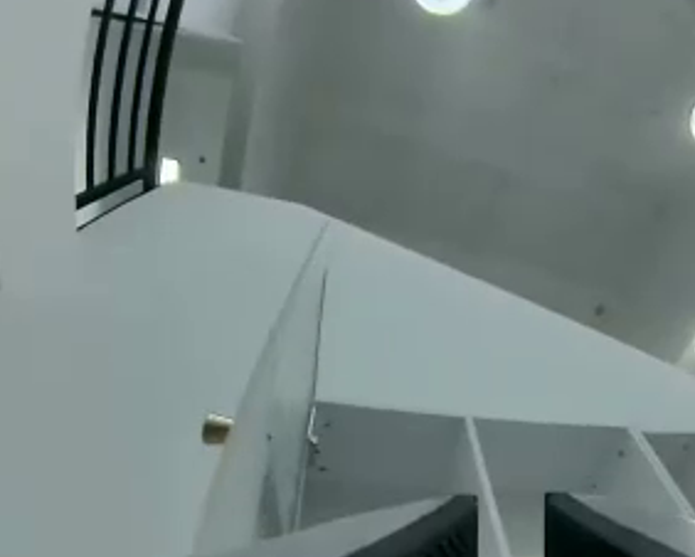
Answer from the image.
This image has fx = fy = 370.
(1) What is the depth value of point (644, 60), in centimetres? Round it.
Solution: It's roughly 331 centimetres from the lens.
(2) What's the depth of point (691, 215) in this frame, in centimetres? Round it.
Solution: 376 centimetres from the camera.
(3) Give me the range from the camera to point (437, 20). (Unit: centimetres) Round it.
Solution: Looks like 387 centimetres.
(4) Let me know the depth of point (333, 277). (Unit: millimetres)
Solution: That's 1624 millimetres.
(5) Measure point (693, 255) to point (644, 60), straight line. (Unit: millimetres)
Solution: About 2990 millimetres.
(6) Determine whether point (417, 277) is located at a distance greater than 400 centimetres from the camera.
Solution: no
